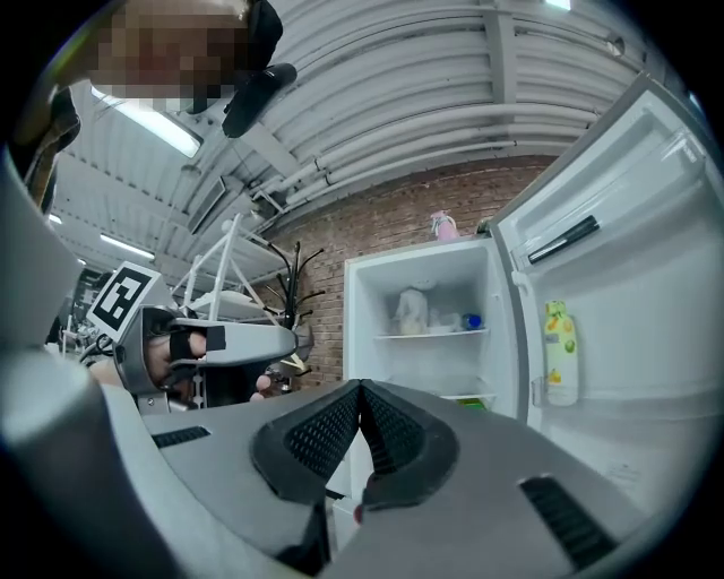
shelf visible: yes
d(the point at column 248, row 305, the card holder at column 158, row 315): no card holder in this image
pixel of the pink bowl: no pink bowl visible
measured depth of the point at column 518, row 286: 11.0 inches
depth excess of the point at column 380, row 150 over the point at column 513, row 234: 33.1 inches
